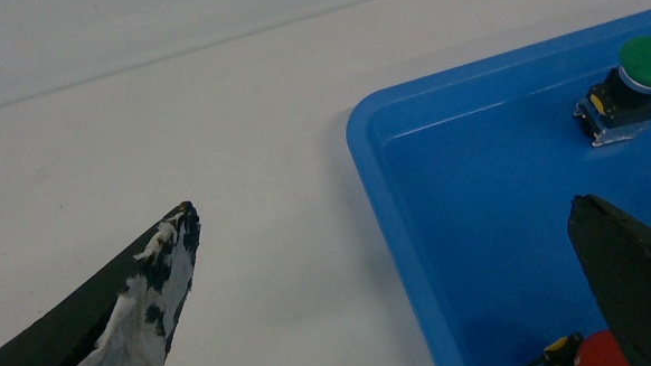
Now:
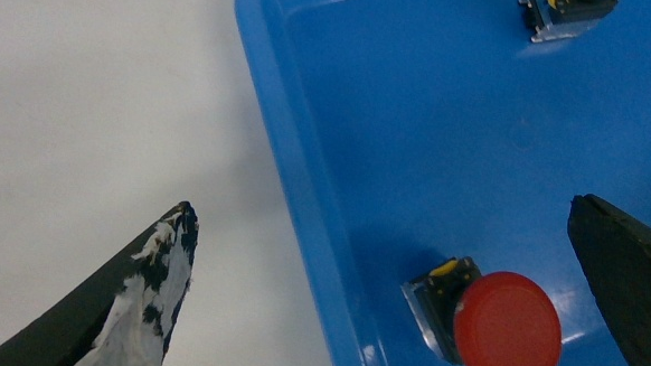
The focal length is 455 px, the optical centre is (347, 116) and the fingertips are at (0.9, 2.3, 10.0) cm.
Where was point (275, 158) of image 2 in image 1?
[390, 250]
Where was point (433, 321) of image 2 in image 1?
out of view
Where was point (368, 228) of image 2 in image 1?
[478, 321]
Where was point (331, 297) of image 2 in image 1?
out of view
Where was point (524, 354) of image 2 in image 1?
out of view
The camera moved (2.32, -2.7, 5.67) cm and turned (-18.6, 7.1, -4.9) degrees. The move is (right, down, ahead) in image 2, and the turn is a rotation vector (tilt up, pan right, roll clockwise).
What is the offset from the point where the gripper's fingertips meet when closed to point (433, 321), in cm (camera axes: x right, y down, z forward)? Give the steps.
Match in image 1: out of view, so can't triangulate
Estimated depth ≈ 19.7 cm
Right of the camera = (x − centre x) × depth ÷ focal length = (433 − 347) × 19.7 ÷ 455 = 3.7 cm
Down from the camera = (y − centre y) × depth ÷ focal length = (321 − 116) × 19.7 ÷ 455 = 8.9 cm
From the fingertips = (right, down, depth) − fingertips = (3.7, 8.9, 19.7) − (0.9, 2.3, 10.0) = (2.8, 6.6, 9.7) cm
Would the fingertips close on that exact spot? no
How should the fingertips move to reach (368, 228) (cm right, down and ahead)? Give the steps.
Match in image 1: (478, 321)
Lens distortion: small
Without the rotation = (478, 321) rotated by (18.6, -7.1, 4.9) degrees = (400, 165)
Disparity in y = 165 − 228 = -63 px
Pixels from centre = 165 − 116 = 49 px
Depth = (focal length × move down − pixels from centre × move ahead) ÷ disparity = (455 × (-2.7) − 49 × 5.67) ÷ (-63) = (-1228.5 − 277.83) ÷ (-63) = -1506.33 ÷ (-63) = 23.9 cm
Right of the camera = (x − centre x) × depth ÷ focal length = (368 − 347) × 23.9 ÷ 455 = 1.1 cm
Down from the camera = (y − centre y) × depth ÷ focal length = (228 − 116) × 23.9 ÷ 455 = 5.9 cm
From the fingertips = (right, down, depth) − fingertips = (1.1, 5.9, 23.9) − (0.9, 2.3, 10.0) = (0.2, 3.6, 13.9) cm
Would the fingertips close on that exact spot? no
